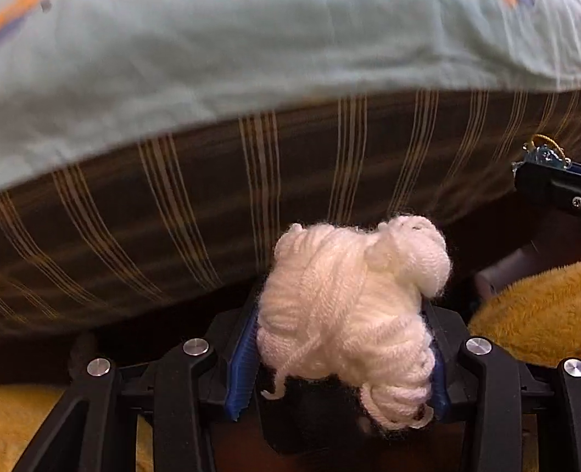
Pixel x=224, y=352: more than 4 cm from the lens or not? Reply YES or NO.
YES

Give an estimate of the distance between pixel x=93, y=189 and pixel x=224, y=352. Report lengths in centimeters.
approx. 8.3 cm

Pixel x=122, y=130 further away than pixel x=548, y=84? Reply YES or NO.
NO

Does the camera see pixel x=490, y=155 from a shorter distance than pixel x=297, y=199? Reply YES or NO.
NO

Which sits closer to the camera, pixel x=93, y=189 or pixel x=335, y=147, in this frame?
pixel x=93, y=189

